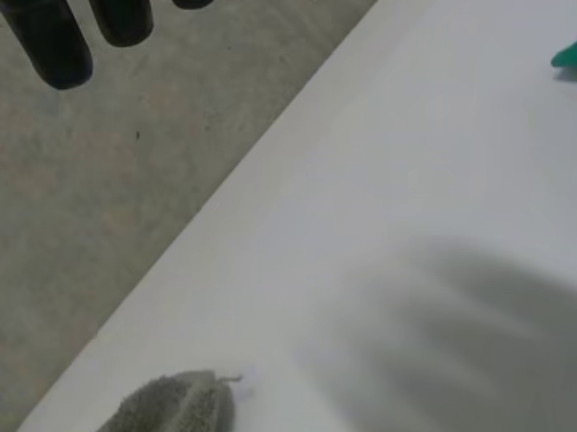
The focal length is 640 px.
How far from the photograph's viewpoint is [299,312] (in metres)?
0.36

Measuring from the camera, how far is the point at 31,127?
628 millimetres

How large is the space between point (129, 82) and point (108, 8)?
1.709ft

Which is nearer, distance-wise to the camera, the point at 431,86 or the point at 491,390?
the point at 491,390

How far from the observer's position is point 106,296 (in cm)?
68.2

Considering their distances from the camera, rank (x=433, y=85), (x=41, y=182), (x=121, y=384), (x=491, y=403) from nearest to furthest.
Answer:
1. (x=491, y=403)
2. (x=433, y=85)
3. (x=121, y=384)
4. (x=41, y=182)

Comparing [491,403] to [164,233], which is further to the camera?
[164,233]

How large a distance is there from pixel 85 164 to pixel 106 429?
14.02 inches

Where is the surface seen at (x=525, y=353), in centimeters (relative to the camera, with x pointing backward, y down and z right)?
(-21.7, 4.7, 8.2)

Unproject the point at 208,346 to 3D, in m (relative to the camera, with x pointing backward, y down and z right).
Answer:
(-0.424, 0.087, -0.052)

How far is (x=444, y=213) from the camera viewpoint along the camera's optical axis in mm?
310

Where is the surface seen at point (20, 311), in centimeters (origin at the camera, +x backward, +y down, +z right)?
(-65.9, 9.7, -27.4)

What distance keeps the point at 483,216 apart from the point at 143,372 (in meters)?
0.31

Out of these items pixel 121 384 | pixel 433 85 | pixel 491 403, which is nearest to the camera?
pixel 491 403

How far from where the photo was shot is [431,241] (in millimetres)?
304

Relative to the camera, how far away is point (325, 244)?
1.278 feet

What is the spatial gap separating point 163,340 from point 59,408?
180mm

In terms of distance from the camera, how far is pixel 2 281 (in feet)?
2.13

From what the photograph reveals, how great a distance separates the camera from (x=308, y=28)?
69.1 cm

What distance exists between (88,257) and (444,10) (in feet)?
1.39

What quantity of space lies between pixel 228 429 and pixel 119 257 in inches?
15.09

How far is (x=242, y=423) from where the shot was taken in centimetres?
32.5

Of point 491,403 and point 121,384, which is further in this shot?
point 121,384
